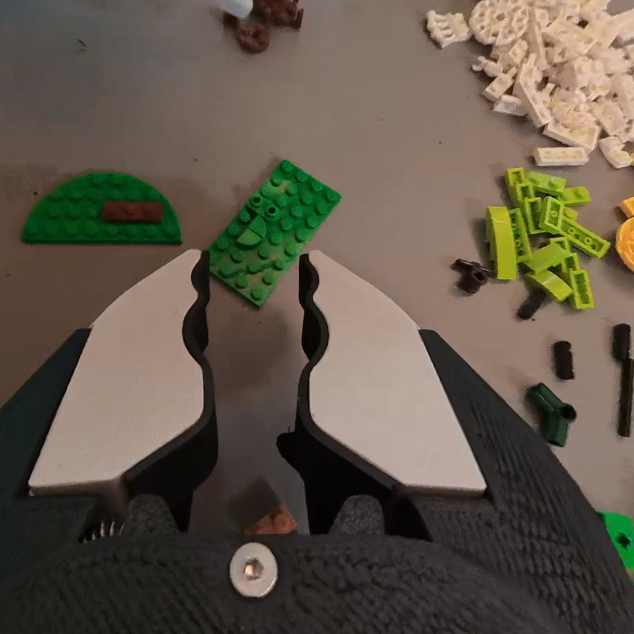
Hey, which is nearer the camera, pixel <416, 462> or the brown flat strip seen at <132, 212>? Use a full sentence. Of pixel <416, 462> and the brown flat strip seen at <132, 212>, the lower depth value goes to pixel <416, 462>.
Hey, which is nearer the camera, pixel <42, 552> or pixel <367, 141>? Use a full sentence. Of pixel <42, 552> and pixel <367, 141>, the lower depth value goes to pixel <42, 552>.
Hey, which is nearer the camera, pixel <557, 584> or pixel <395, 246>? Use a full sentence. Of pixel <557, 584> and pixel <395, 246>, the lower depth value goes to pixel <557, 584>.
